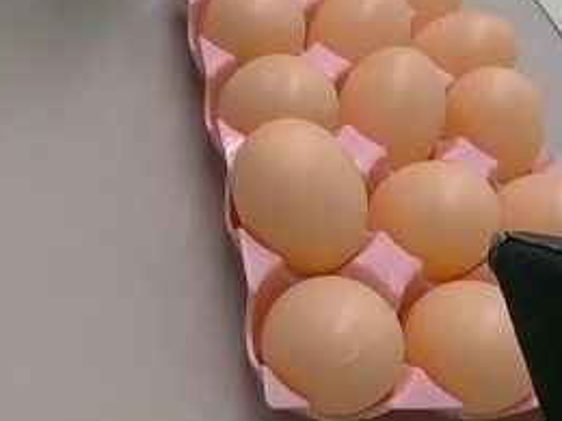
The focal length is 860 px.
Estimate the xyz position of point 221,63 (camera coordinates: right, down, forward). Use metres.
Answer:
(-0.022, -0.053, 0.307)

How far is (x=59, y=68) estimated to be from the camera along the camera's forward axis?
1.073 ft

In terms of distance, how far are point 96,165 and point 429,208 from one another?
0.116 meters

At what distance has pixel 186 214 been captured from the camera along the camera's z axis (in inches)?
11.80

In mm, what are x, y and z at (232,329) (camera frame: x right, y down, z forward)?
(-16, 38, 273)

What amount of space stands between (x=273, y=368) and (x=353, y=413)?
24 millimetres

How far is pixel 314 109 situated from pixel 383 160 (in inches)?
1.25

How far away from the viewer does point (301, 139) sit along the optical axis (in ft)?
0.862

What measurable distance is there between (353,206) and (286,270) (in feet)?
0.092

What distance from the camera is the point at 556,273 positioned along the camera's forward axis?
0.306 ft

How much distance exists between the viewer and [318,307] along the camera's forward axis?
0.786ft

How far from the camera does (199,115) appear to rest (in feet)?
1.103

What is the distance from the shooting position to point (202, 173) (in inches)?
12.43

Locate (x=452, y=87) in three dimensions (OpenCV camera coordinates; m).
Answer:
(0.064, -0.047, 0.331)

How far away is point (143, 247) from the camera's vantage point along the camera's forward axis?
0.283 metres

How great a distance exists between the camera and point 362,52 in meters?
0.332

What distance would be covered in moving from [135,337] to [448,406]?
92 mm
